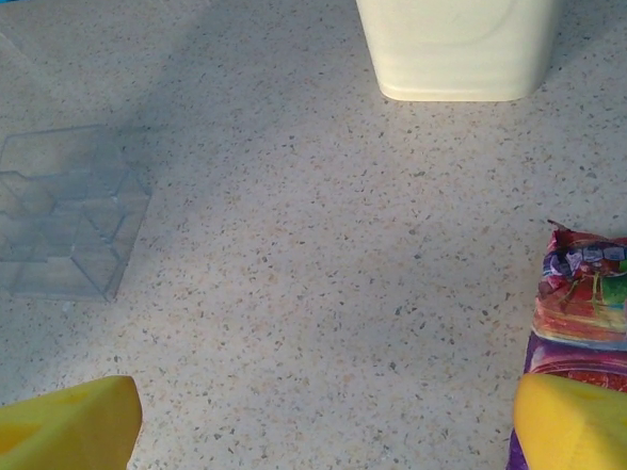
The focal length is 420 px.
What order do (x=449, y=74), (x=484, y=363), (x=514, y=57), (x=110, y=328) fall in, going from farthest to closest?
(x=110, y=328) > (x=449, y=74) > (x=514, y=57) > (x=484, y=363)

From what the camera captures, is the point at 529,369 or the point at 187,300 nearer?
the point at 529,369

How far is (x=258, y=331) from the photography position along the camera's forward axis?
0.265m

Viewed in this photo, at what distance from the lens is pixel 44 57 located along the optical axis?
0.524 metres

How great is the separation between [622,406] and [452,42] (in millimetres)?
239

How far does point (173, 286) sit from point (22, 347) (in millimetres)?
131

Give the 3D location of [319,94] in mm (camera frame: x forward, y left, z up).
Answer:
(347, -5, 116)

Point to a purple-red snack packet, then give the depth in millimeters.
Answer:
(600,302), 179 millimeters

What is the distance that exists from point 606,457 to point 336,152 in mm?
269

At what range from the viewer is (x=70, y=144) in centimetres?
42.0

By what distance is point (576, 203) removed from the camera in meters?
0.242

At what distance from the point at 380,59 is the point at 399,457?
9.83 inches

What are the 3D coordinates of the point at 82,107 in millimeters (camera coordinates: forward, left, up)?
(446, 246, 136)

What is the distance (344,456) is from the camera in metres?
0.217

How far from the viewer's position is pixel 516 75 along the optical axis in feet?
0.879

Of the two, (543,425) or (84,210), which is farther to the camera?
(84,210)

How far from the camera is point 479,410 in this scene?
20.8cm

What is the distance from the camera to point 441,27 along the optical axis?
24.8 centimetres
